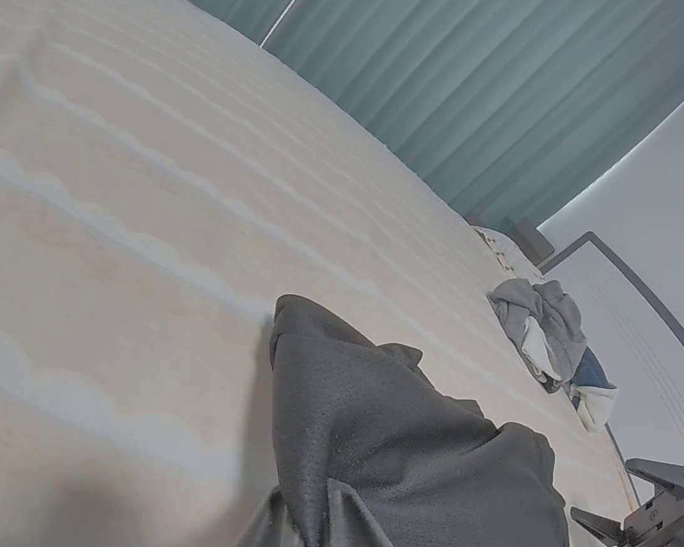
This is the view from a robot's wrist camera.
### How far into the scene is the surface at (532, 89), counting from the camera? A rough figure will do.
Approx. 135 cm

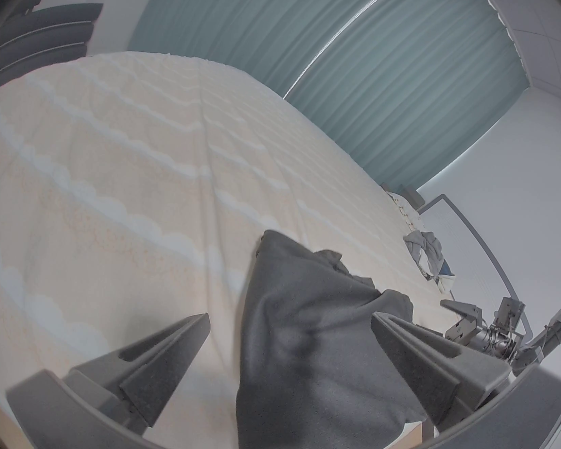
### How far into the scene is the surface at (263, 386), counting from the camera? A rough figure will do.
Approx. 8 cm

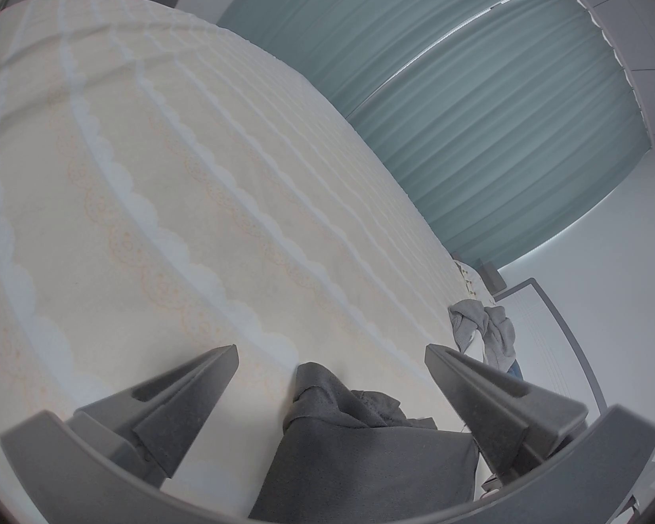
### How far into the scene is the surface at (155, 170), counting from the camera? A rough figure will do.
Approx. 10 cm

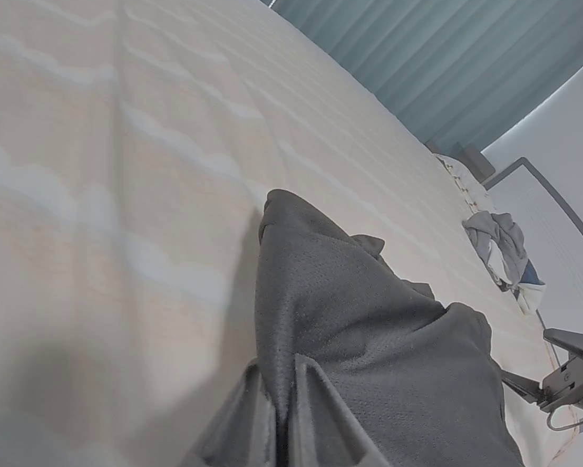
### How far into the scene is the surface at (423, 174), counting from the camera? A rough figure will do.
Approx. 70 cm

